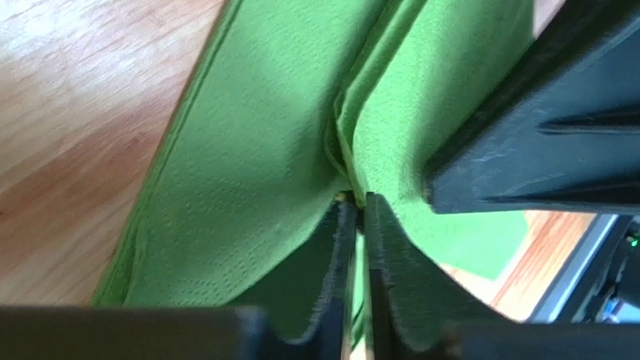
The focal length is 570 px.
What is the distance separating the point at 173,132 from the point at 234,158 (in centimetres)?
1.7

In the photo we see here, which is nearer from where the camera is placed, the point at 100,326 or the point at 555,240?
the point at 100,326

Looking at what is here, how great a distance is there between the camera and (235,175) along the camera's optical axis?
13.1 cm

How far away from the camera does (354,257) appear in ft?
0.363

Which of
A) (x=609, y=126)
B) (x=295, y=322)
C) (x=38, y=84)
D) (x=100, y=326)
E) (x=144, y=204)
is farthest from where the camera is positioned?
(x=609, y=126)

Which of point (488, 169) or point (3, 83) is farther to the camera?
point (488, 169)

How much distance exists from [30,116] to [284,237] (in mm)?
71

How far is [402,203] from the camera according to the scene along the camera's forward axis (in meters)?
0.171

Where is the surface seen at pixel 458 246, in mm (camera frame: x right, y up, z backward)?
(53, -25, -214)

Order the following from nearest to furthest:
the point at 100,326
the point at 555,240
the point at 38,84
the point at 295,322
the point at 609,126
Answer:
the point at 100,326 < the point at 295,322 < the point at 38,84 < the point at 609,126 < the point at 555,240

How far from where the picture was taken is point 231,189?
13.1 cm

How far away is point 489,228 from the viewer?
0.230 metres

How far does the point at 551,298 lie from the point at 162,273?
1.074 feet

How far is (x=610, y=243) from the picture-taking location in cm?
43.2

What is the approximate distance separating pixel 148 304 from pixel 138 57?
5.4 centimetres

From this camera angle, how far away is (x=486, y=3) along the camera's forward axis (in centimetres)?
16.2

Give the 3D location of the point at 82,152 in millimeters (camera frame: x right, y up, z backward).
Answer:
(-42, 5, -103)

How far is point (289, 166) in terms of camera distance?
0.142m

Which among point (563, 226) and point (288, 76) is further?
point (563, 226)

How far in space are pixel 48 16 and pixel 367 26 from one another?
0.253 feet

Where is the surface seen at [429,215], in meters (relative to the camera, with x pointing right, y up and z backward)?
(0.036, -0.012, -0.186)

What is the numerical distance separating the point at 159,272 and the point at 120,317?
0.093 m

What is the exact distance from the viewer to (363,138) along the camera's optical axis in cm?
14.9
